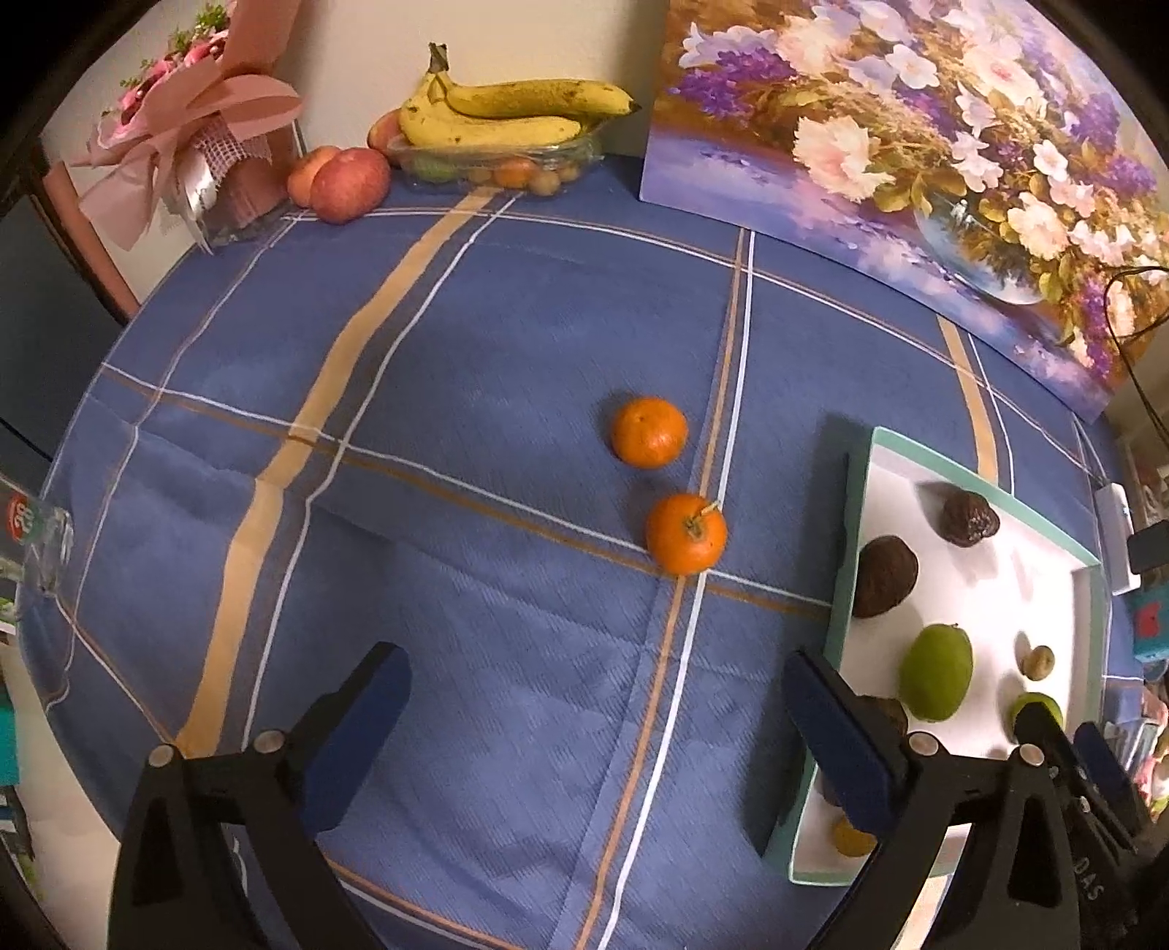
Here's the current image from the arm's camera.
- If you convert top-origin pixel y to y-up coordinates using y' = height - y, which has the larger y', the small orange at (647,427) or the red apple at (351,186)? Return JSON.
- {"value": "the red apple"}
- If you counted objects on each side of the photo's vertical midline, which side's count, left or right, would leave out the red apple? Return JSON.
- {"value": "right"}
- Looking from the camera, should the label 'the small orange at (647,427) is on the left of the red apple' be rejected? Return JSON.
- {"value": "yes"}
